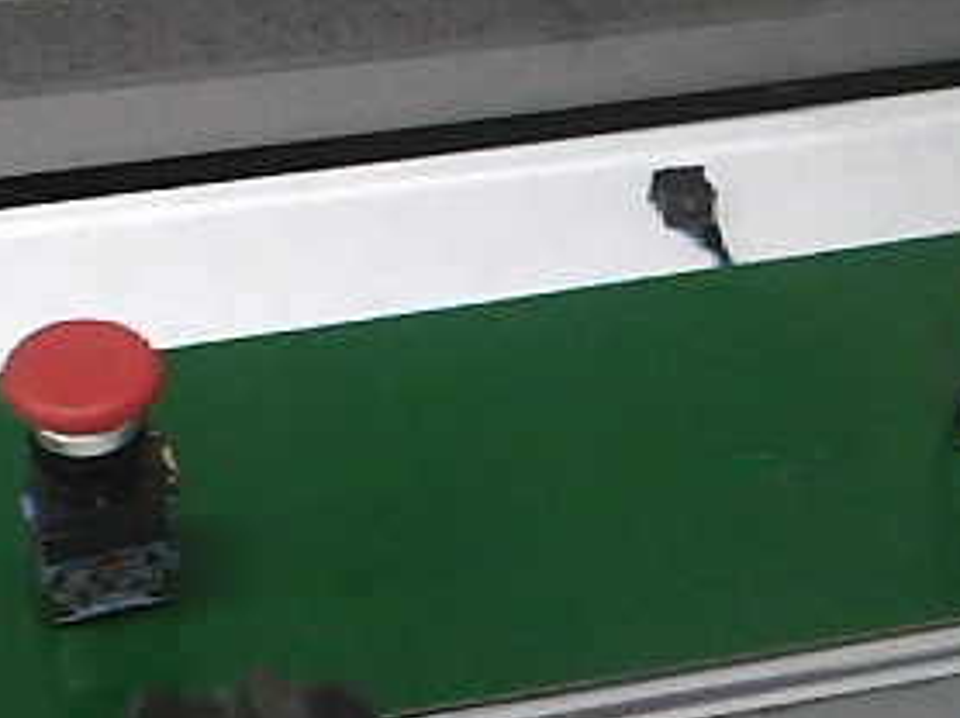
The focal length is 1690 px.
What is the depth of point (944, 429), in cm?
47.9
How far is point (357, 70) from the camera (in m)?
0.678
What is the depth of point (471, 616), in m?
0.436
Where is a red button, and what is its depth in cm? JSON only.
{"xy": [77, 374], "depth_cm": 40.5}
